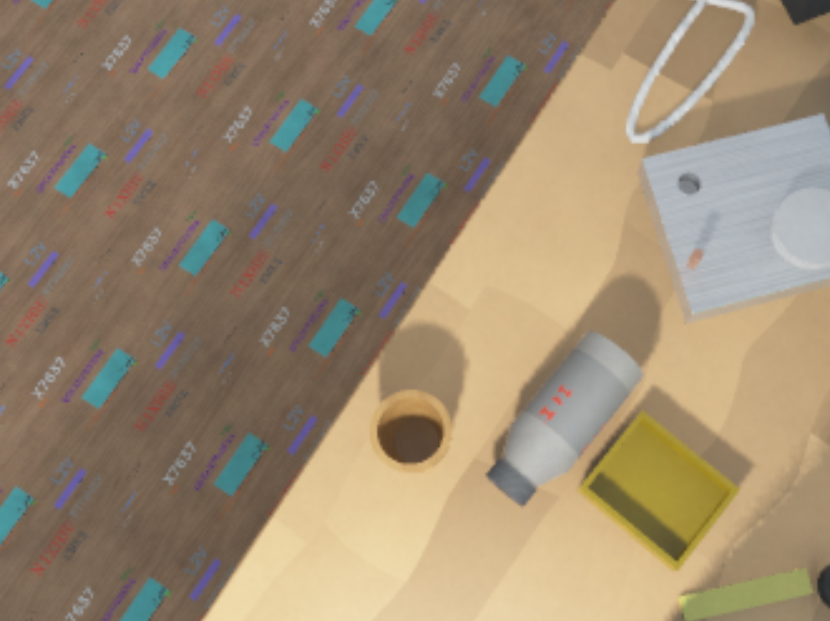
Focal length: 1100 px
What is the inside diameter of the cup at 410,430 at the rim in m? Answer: 0.040 meters
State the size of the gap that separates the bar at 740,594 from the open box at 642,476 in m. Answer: 0.015 meters
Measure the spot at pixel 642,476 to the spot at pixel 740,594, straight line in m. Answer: 0.091 meters
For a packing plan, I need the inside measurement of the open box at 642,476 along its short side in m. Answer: 0.055 meters
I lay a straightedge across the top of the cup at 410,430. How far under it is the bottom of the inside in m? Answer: 0.045 meters
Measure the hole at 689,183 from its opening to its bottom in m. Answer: 0.013 meters
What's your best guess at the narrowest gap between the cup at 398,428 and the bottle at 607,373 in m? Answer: 0.027 meters
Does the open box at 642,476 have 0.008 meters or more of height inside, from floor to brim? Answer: yes
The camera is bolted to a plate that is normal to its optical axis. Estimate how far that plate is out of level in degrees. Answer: 15°
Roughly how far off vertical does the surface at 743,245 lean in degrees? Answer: 90°
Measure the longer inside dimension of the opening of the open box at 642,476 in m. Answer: 0.069 meters
